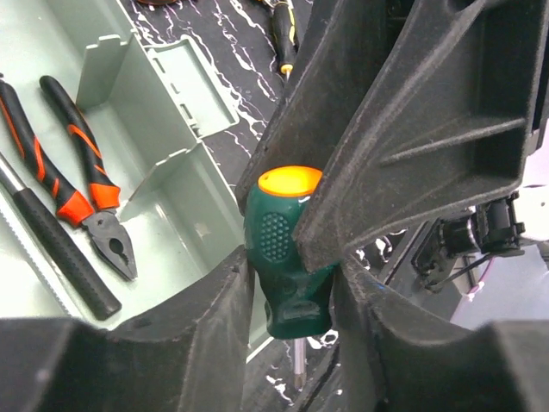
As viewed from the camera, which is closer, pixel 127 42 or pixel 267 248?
pixel 267 248

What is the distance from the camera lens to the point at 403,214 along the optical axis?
0.116 m

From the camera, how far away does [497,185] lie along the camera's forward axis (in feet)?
0.386

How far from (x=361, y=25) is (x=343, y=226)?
0.226 ft

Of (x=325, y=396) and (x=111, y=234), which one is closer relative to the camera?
(x=111, y=234)

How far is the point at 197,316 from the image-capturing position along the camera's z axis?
0.079 meters

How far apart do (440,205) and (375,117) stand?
0.130 feet

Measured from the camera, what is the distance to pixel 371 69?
0.131 m

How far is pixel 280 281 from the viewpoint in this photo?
0.121 meters

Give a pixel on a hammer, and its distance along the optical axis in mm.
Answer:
[26, 210], 314 mm

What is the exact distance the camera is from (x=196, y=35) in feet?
1.531

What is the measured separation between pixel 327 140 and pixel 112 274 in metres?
0.281

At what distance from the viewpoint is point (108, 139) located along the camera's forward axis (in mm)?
374

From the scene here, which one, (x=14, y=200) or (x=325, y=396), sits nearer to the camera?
(x=14, y=200)

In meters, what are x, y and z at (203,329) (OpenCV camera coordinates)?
(-0.013, 0.023, 0.071)

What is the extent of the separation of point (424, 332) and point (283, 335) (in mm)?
74

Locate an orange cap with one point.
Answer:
[289,181]

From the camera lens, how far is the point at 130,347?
0.143ft

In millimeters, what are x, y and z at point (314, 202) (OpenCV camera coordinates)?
(11, -1, 103)
